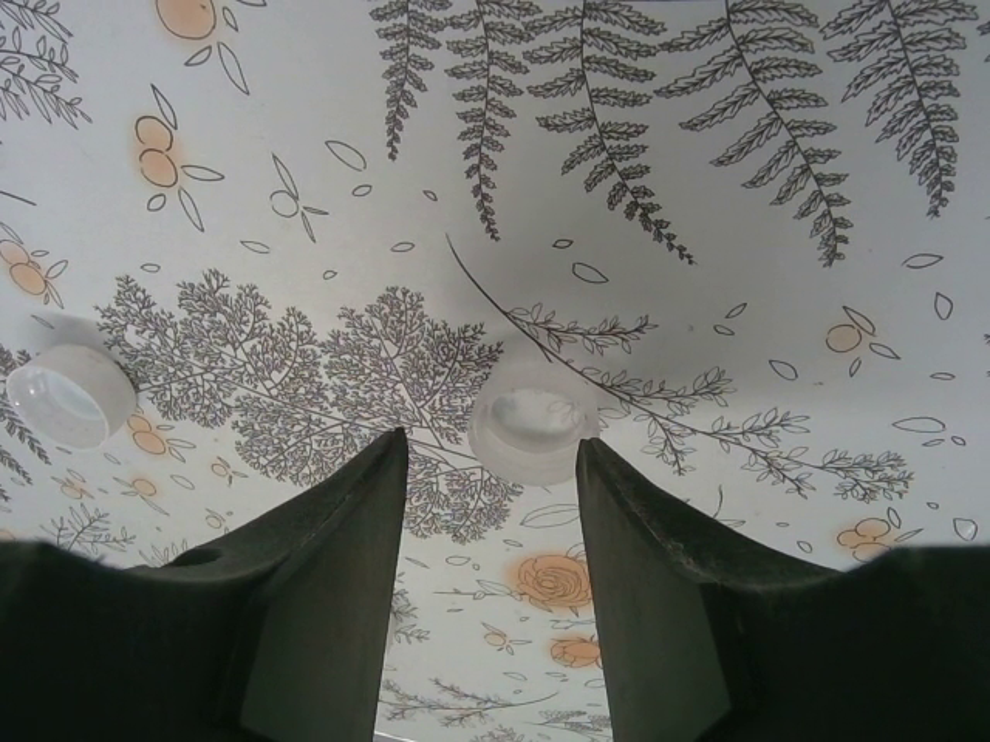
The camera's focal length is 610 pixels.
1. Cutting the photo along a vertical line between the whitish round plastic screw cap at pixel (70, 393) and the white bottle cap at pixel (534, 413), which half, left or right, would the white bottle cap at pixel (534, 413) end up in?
right
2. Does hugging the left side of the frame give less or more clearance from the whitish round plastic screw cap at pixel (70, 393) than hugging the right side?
less
